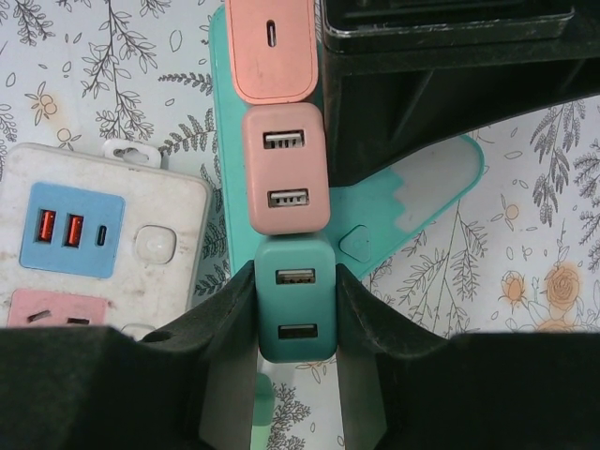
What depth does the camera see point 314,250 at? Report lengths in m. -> 0.118 m
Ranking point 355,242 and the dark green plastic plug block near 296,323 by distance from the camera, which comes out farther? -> point 355,242
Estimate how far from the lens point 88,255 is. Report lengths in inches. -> 5.7 in
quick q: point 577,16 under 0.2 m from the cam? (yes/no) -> yes
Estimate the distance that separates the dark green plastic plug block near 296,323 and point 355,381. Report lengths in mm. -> 30 mm
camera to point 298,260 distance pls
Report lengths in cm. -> 11.8 cm
